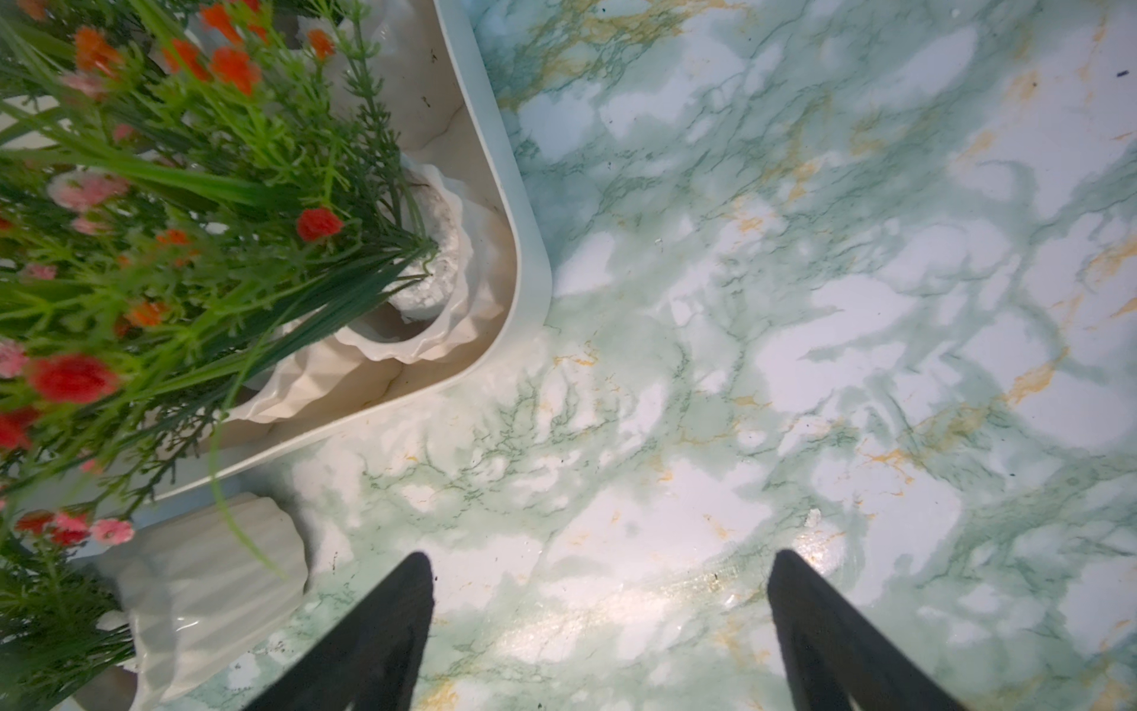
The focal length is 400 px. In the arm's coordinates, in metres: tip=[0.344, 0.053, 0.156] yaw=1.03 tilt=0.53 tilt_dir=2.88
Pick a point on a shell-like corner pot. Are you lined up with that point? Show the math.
Shell-like corner pot: at (203, 598)
Spot straight below the gripper: (630, 451)
Error right in the picture ≈ -0.217 m
Error up in the picture ≈ -0.067 m
Picture right, in the arm's axes = (cos(yaw), sin(yaw)) = (cos(1.03), sin(1.03)) = (0.515, 0.857)
Picture up, in the arm's axes = (-sin(yaw), cos(yaw)) = (-0.857, 0.515)
Move = error right × picture right + error up × picture up = -0.217 × (0.515, 0.857) + (-0.067) × (-0.857, 0.515) = (-0.054, -0.220) m
Target = tip + move = (0.344, 0.053) + (-0.054, -0.220) = (0.290, -0.167) m
Length of the move = √((-0.054)² + (-0.220)²) = 0.227 m
Lined up (within 0.02 m)? 0.227 ≥ 0.02, so no
